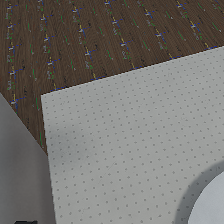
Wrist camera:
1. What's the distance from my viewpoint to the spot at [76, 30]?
approximately 70 inches
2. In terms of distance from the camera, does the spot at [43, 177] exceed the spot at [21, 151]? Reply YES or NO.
YES
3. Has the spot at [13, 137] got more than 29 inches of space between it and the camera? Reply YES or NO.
NO
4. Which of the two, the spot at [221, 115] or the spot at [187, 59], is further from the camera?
the spot at [187, 59]
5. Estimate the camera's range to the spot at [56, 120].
approximately 20 inches
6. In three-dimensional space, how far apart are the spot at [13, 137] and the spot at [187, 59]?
approximately 15 inches
